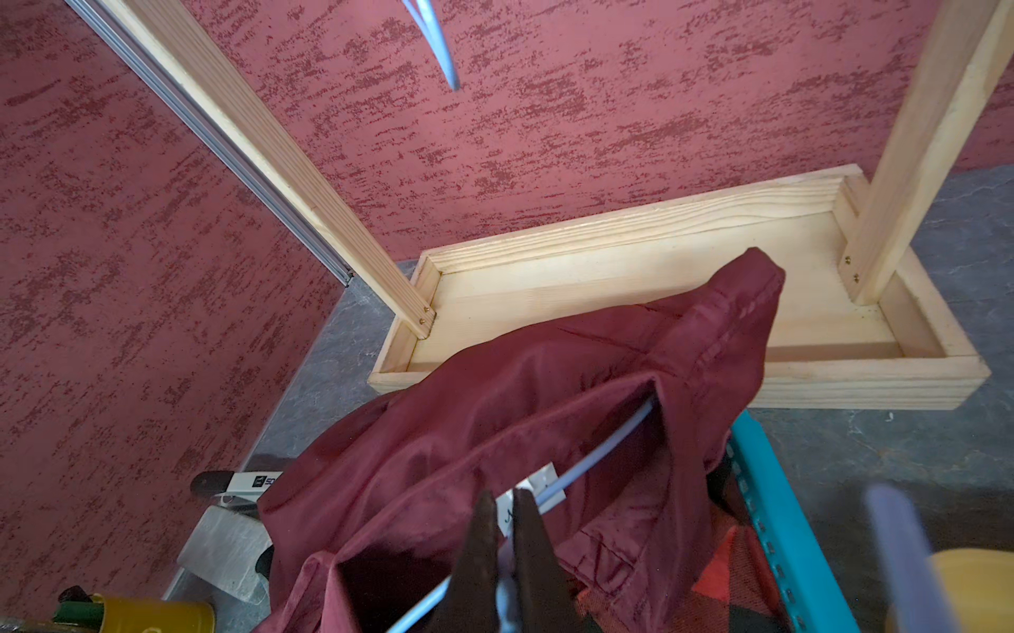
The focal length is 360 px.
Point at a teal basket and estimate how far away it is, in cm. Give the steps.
Pixel: (811, 594)
Edges: (761, 541), (806, 520)
Span in pixels = √((806 − 761)² + (541 − 520)²) = 50 px
Real span ≈ 2.7 cm
Depth = focal length × real span / span in pixels = 360 × 2.7 / 50 = 19.4 cm
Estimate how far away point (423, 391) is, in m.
0.284
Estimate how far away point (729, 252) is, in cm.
42.7
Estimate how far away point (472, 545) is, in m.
0.074
